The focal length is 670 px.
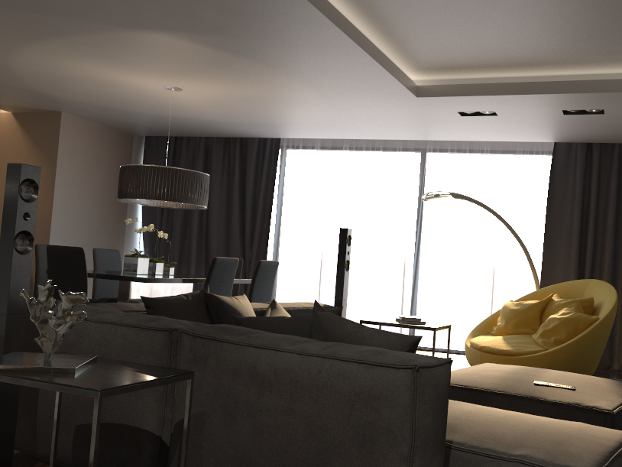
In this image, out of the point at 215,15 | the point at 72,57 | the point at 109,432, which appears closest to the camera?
the point at 109,432

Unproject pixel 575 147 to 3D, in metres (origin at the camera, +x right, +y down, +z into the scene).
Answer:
(2.97, -0.97, 7.34)

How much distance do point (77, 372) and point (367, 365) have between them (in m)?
0.93

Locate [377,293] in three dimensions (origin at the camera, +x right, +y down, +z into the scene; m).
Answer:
(0.84, 0.76, 8.37)

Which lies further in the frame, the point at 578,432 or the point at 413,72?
the point at 413,72

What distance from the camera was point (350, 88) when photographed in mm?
5817

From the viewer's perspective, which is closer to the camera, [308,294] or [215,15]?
[215,15]

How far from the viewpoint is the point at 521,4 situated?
13.6 feet

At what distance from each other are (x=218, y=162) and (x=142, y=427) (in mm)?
6603

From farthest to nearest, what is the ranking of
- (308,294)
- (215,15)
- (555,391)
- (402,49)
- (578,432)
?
(308,294), (402,49), (215,15), (555,391), (578,432)

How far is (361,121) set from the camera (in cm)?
712

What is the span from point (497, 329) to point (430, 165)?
2.79 metres

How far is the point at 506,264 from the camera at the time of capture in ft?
25.6

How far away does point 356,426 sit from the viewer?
2.11m

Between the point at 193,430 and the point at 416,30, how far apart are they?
11.1ft

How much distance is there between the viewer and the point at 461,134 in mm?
7319

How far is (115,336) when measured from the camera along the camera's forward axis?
2.84 metres

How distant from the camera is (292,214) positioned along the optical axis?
880 centimetres

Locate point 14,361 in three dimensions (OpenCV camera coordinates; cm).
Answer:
(-95, 42, 227)

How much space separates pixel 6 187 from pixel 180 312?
3.88 ft

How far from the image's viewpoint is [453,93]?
5.77m

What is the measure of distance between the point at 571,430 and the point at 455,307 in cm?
561

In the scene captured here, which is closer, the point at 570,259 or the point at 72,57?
the point at 72,57
